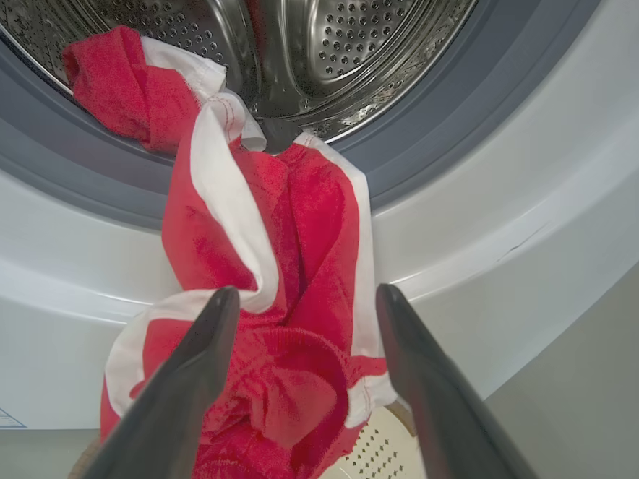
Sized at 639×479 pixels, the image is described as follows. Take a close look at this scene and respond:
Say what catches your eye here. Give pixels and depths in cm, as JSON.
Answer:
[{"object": "clothes", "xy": [292, 274], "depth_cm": 17.3}]

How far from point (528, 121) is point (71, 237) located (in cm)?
27.1

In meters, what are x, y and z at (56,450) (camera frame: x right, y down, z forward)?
(-0.296, 0.238, 0.370)

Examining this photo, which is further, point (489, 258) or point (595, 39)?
point (489, 258)

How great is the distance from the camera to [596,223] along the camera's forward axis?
8.53 inches

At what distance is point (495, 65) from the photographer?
0.534ft

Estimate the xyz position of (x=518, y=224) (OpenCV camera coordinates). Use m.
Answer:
(0.125, -0.009, 0.226)

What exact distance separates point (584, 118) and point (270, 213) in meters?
0.170

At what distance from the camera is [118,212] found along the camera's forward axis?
0.202 metres

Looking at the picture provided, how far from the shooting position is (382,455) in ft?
1.120

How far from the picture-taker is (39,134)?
0.597 feet

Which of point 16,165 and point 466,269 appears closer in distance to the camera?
point 16,165

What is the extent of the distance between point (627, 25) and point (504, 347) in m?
0.270

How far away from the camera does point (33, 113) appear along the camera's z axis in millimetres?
186

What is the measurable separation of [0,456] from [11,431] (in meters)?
0.027

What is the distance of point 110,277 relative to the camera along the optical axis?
0.779 ft

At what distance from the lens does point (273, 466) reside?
146 millimetres
